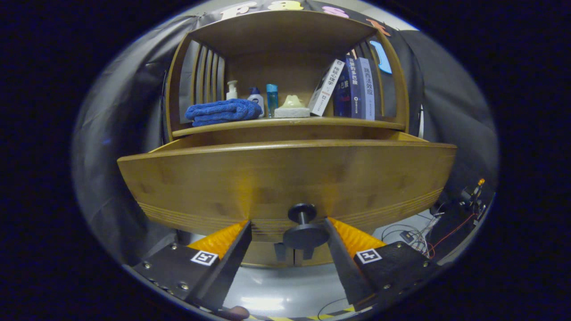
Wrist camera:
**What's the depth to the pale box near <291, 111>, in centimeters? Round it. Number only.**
27

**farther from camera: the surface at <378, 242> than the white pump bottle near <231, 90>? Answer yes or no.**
no

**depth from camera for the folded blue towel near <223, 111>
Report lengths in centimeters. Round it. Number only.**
28

